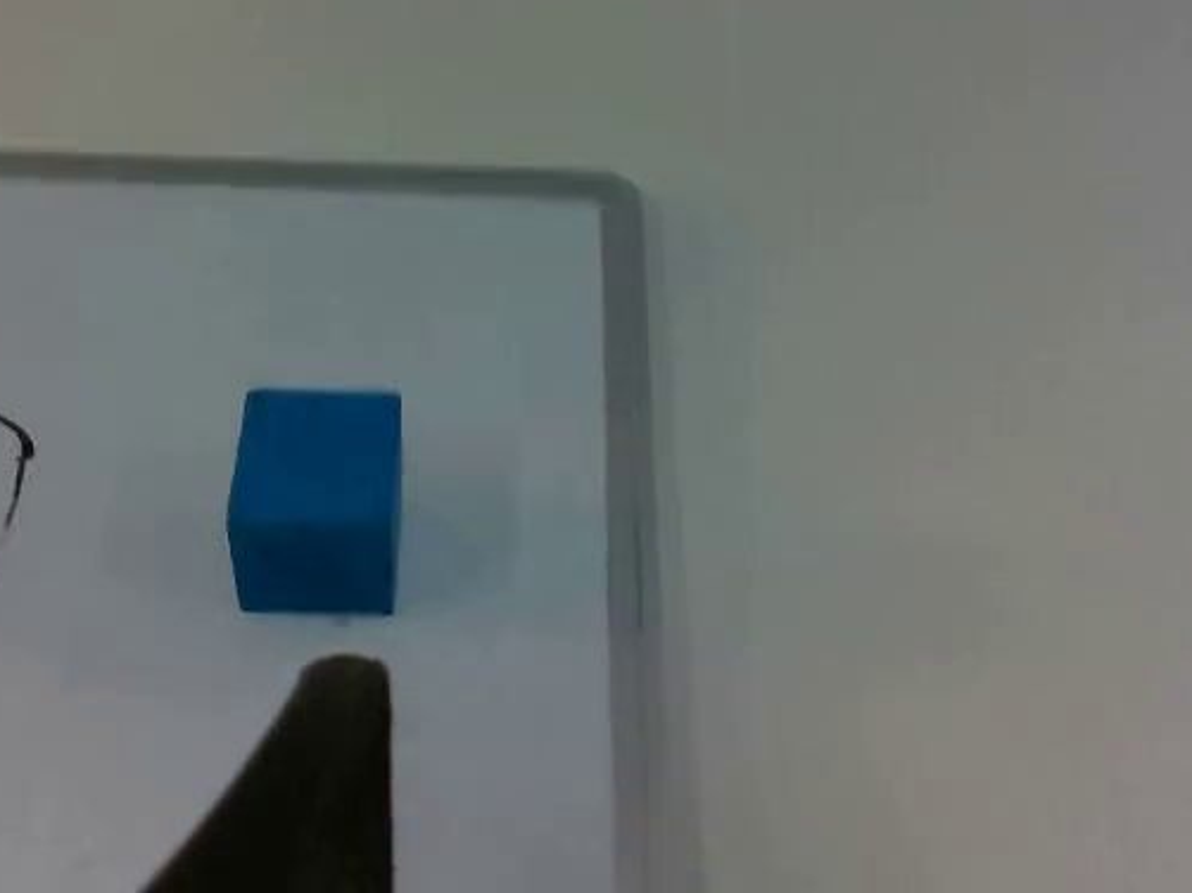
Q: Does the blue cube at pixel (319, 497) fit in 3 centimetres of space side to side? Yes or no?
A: no
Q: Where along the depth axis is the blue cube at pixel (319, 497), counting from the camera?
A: ~423 millimetres
